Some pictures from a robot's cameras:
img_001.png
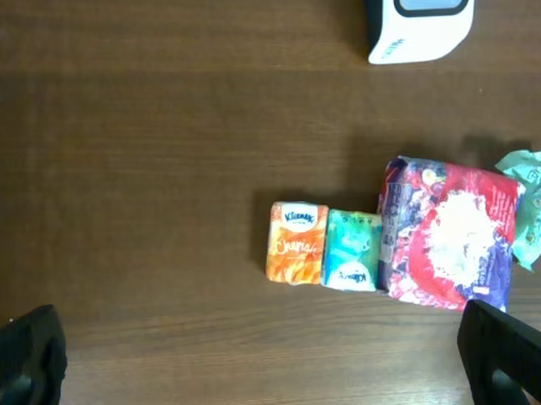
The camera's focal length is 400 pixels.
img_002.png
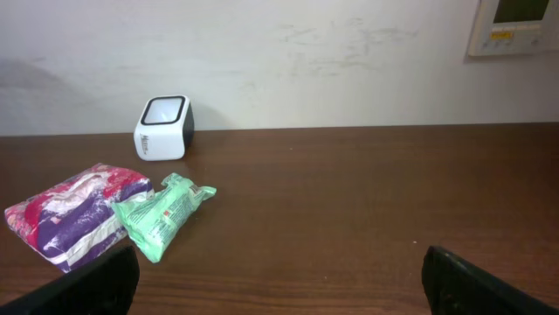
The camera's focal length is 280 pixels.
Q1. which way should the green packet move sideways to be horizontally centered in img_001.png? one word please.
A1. Left.

